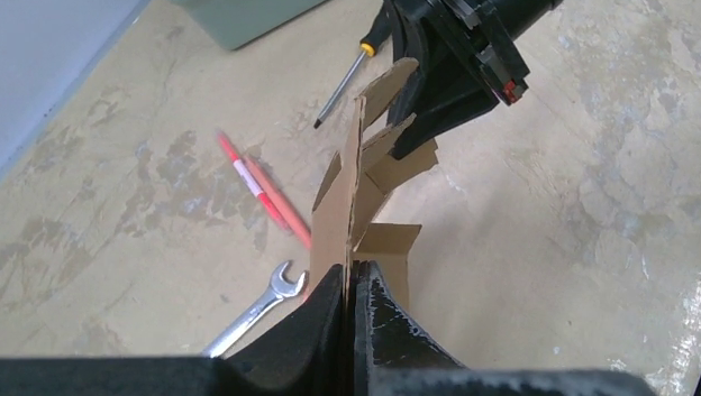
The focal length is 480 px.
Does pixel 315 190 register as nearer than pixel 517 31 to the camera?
No

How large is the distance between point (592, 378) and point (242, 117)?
522 mm

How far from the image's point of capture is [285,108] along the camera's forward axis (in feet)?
1.70

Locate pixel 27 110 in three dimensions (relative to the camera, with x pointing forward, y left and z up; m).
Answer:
(0.604, 0.390, 0.106)

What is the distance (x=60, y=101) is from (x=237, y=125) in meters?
0.25

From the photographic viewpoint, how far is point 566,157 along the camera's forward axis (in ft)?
1.39

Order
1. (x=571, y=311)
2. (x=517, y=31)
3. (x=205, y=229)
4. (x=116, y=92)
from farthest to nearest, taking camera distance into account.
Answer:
(x=116, y=92), (x=205, y=229), (x=571, y=311), (x=517, y=31)

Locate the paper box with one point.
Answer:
(343, 213)

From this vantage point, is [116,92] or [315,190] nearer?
[315,190]

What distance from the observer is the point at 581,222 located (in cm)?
40.0

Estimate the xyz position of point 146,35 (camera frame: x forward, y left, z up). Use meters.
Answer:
(0.612, 0.253, 0.203)

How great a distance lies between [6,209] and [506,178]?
54.2cm

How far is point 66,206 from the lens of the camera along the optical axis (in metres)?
0.54

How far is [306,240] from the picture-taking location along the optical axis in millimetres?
445

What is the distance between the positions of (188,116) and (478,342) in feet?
1.27

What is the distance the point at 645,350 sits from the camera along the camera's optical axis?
35.4 cm

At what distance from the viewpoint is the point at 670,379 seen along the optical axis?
1.126 feet

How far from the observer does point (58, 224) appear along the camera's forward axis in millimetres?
535
